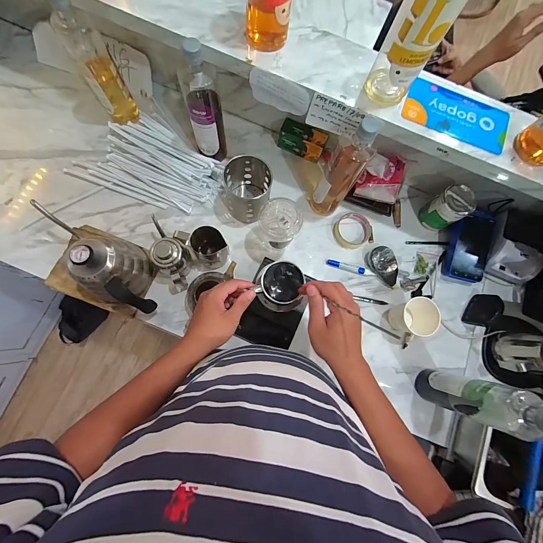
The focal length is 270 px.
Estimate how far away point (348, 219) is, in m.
0.66
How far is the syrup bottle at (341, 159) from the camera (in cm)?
55.9
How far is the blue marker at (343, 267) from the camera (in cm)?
65.0
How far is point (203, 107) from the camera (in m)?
0.53
